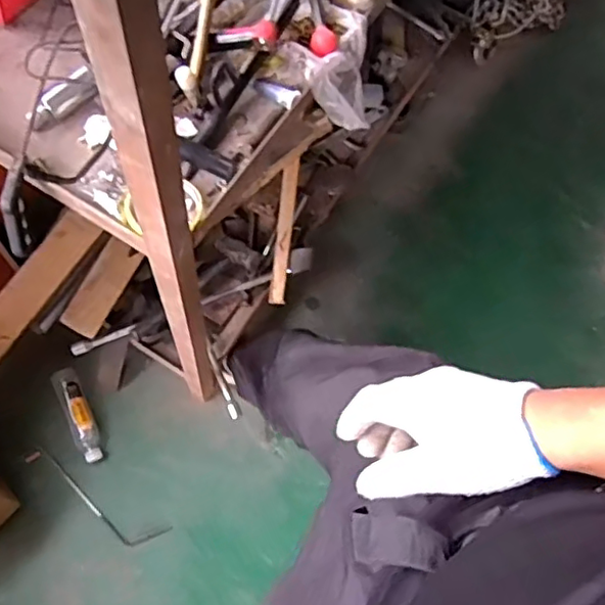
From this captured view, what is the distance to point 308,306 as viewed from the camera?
1484 mm

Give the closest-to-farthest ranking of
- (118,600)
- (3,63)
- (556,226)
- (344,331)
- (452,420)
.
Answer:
(452,420) < (3,63) < (118,600) < (344,331) < (556,226)

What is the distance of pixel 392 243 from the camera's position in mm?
1566

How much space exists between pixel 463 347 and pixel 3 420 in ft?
3.550

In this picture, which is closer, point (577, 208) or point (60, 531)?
point (60, 531)

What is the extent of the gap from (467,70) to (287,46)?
1.061 meters

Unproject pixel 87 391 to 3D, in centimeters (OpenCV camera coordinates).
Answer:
(-47.4, 19.7, 135.7)

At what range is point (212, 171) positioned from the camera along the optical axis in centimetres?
76.4

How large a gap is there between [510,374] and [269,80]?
3.343ft

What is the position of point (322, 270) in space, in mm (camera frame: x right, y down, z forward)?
(48, -78, 1486)

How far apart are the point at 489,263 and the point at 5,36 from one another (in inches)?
46.59

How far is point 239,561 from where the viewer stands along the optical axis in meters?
1.284

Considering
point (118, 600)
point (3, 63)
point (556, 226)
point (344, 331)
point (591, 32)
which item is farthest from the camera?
point (591, 32)

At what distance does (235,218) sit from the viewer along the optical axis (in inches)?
55.17

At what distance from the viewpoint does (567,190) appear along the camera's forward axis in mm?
1679

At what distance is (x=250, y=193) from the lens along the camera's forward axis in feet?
4.540

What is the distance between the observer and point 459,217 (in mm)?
1605

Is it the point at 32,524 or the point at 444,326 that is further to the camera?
the point at 444,326

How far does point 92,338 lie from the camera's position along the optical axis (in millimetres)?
1228

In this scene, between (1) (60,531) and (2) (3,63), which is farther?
(1) (60,531)

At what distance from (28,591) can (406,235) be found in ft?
3.804

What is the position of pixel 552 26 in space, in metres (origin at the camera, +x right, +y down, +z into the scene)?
(0.742, -0.821, 1.830)

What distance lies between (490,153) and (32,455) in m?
1.370
